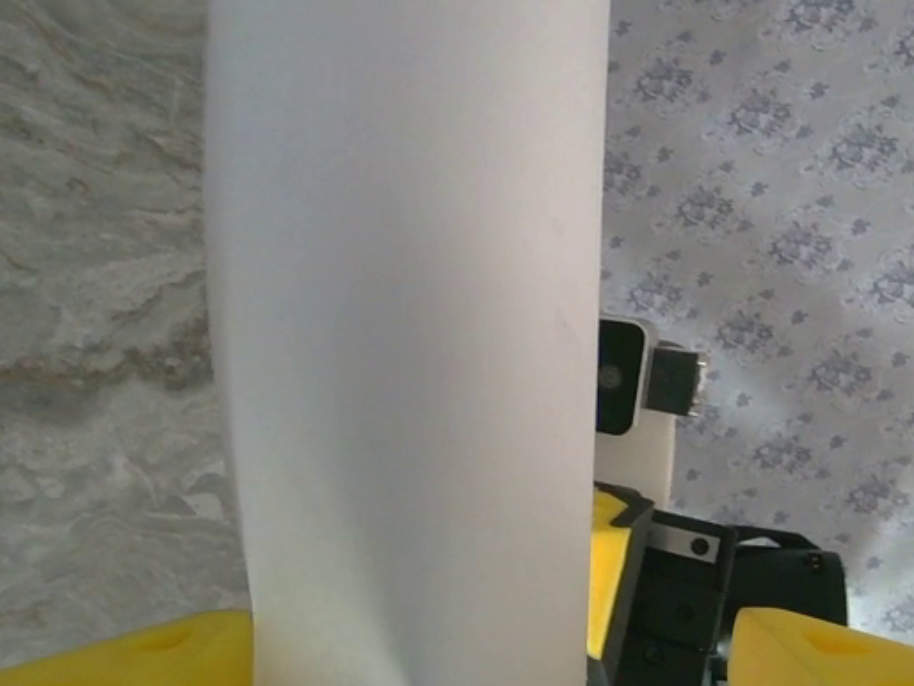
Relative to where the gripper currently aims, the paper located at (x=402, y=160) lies 0.011 meters left and 0.060 meters up.
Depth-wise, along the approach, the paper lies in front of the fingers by 0.014 meters.
